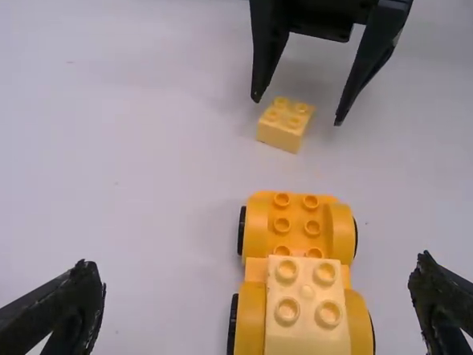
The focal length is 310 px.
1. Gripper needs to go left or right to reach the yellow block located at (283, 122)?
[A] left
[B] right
B
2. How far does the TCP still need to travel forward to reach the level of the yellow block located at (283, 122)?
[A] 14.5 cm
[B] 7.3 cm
A
